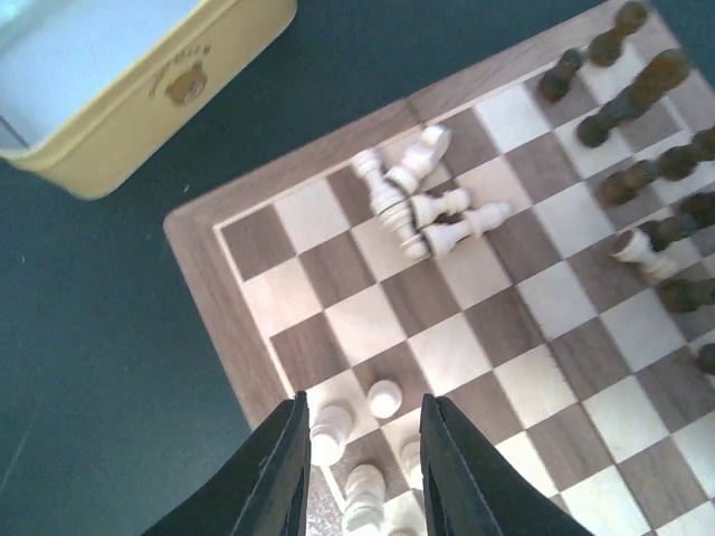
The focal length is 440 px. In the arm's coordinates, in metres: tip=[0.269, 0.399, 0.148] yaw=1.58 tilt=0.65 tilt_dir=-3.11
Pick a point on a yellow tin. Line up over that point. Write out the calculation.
Yellow tin: pixel (80, 78)
Where the gripper would land: (367, 385)
Gap right in the image: about -0.178 m
Gap up in the image: about 0.183 m
Image right, in the arm's axes = (cos(yaw), sin(yaw)) = (cos(1.58), sin(1.58)) = (-0.009, 1.000)
Image up, in the arm's axes = (-sin(yaw), cos(yaw)) = (-1.000, -0.009)
Move = gap right * image right + gap up * image up = -0.178 * (-0.009, 1.000) + 0.183 * (-1.000, -0.009) = (-0.181, -0.180) m
Goal = tip + move = (0.269, 0.399) + (-0.181, -0.180) = (0.088, 0.219) m
Distance to move = sqrt((-0.181)^2 + (-0.180)^2) = 0.255 m
Lined up before moving (within 0.02 m)? 0.255 >= 0.02, so no
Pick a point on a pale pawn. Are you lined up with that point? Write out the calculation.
Pale pawn: pixel (428, 207)
Where the gripper would land: (367, 385)
Gap right in the image: about 0.029 m
Gap up in the image: about 0.083 m
Image right, in the arm's axes = (cos(yaw), sin(yaw)) = (cos(1.58), sin(1.58)) = (-0.009, 1.000)
Image up, in the arm's axes = (-sin(yaw), cos(yaw)) = (-1.000, -0.009)
Move = gap right * image right + gap up * image up = 0.029 * (-0.009, 1.000) + 0.083 * (-1.000, -0.009) = (-0.083, 0.028) m
Goal = tip + move = (0.269, 0.399) + (-0.083, 0.028) = (0.186, 0.427) m
Distance to move = sqrt((-0.083)^2 + 0.028^2) = 0.088 m
Lined up (within 0.02 m)? 0.088 >= 0.02, so no
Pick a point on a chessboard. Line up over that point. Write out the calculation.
Chessboard: pixel (547, 337)
Where the gripper would land: (367, 385)
Gap right in the image: about 0.086 m
Gap up in the image: about 0.022 m
Image right, in the arm's axes = (cos(yaw), sin(yaw)) = (cos(1.58), sin(1.58)) = (-0.009, 1.000)
Image up, in the arm's axes = (-sin(yaw), cos(yaw)) = (-1.000, -0.009)
Move = gap right * image right + gap up * image up = 0.086 * (-0.009, 1.000) + 0.022 * (-1.000, -0.009) = (-0.023, 0.086) m
Goal = tip + move = (0.269, 0.399) + (-0.023, 0.086) = (0.246, 0.485) m
Distance to move = sqrt((-0.023)^2 + 0.086^2) = 0.089 m
Lined up before moving (within 0.02 m)? 0.089 >= 0.02, so no
